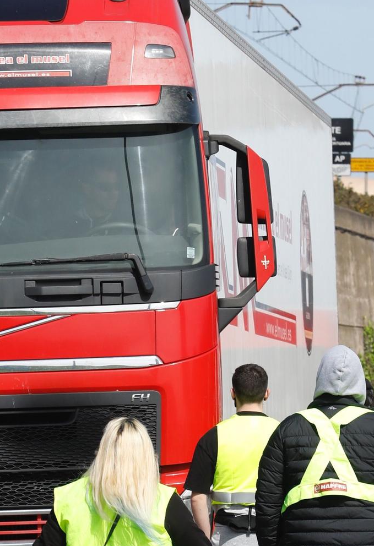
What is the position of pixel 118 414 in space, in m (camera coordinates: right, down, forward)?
(-0.33, 0.69, 8.47)

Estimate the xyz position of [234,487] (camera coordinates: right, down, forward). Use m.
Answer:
(0.23, 1.05, 8.54)

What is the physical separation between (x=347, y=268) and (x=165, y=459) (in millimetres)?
26146

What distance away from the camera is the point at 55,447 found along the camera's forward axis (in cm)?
849

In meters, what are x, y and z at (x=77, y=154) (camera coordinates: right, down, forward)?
(-0.55, -0.60, 8.82)

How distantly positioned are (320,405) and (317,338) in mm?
8183

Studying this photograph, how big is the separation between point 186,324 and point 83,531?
246 centimetres

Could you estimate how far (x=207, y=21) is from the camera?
11.3m

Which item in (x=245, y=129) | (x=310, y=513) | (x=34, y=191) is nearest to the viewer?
(x=310, y=513)

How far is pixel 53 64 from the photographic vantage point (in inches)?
352

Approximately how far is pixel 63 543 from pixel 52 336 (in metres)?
2.28

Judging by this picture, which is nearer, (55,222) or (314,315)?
(55,222)

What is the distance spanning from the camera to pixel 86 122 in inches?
346

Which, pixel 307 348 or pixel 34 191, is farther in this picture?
pixel 307 348

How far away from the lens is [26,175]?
878 centimetres

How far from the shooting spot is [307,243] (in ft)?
51.2

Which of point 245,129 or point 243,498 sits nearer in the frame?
point 243,498

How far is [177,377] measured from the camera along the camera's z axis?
27.9 ft

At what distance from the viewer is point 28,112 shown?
882cm

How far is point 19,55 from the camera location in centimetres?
895

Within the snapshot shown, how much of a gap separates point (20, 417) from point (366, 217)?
2898cm

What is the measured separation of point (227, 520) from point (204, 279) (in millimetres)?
1204

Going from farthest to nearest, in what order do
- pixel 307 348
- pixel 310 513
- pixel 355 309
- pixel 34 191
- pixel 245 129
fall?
pixel 355 309
pixel 307 348
pixel 245 129
pixel 34 191
pixel 310 513
